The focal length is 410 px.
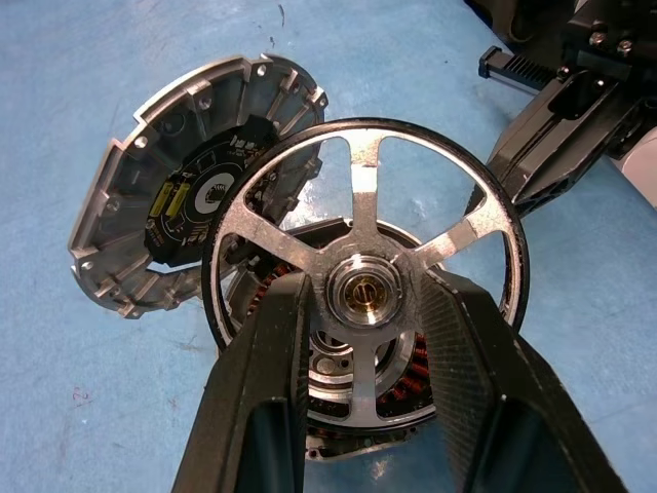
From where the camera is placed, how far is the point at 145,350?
7.55 inches

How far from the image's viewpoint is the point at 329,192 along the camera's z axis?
22.6 cm

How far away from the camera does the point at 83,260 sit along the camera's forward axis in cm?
10.1

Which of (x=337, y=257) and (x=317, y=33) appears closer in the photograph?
(x=337, y=257)

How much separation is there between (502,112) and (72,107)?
308 mm

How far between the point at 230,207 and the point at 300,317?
0.044m

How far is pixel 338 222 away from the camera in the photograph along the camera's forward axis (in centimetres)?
13.9

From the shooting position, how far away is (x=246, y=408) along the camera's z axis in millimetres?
62

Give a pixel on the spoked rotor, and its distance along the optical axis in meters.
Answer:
(366, 221), 0.101 meters

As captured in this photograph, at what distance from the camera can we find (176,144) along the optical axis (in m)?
0.102

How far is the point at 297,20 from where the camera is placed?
0.307 meters

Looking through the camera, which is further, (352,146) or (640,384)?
(640,384)

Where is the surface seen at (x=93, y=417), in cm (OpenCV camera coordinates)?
(-10.8, 7.6, 18.1)

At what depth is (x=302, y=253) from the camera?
0.103 meters

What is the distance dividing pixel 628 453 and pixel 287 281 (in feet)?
0.500

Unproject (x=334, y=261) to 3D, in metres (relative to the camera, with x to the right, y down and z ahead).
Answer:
(0.001, 0.003, 0.101)

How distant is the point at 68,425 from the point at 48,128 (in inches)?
9.00

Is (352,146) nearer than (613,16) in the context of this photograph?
Yes
